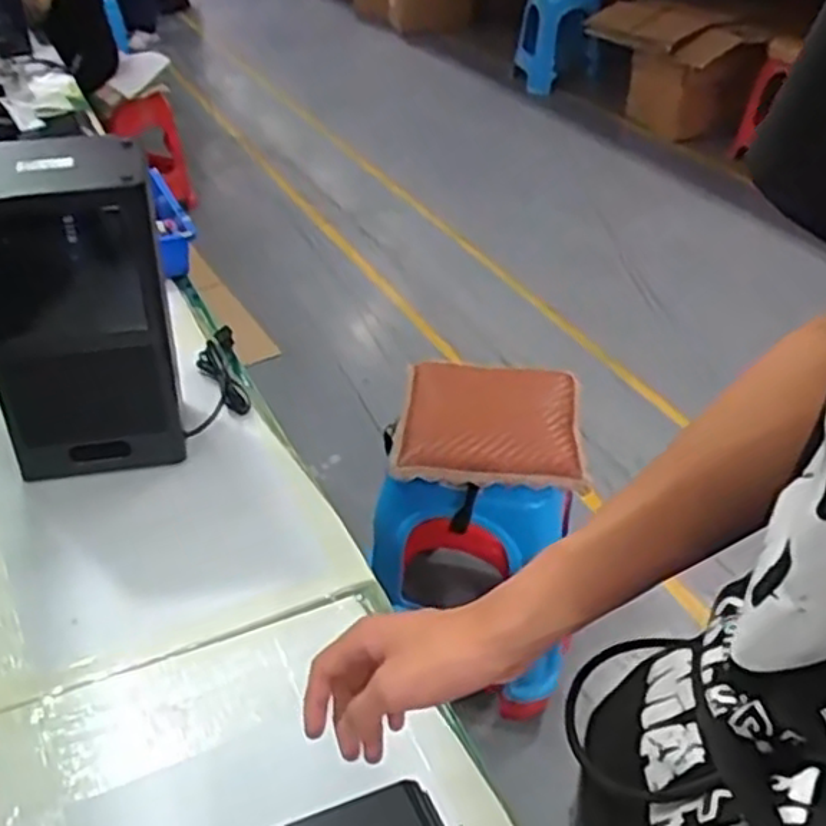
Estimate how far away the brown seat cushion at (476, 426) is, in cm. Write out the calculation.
Opposite edges: (393, 432), (582, 446)
Physical size ≈ 30.9 cm
Apparent size = √((582 - 393)² + (446 - 432)²) = 190 px
Focal length ≈ 850 px
Depth = focal length · physical size / apparent size = 850 · 30.9 / 190 = 138.2 cm
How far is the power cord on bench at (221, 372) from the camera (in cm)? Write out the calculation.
Opposite edges: (224, 325), (206, 429)
Physical size ≈ 14.0 cm
Apparent size = √((224 - 206)² + (429 - 325)²) = 106 px
Depth = focal length · physical size / apparent size = 850 · 14.0 / 106 = 112.3 cm
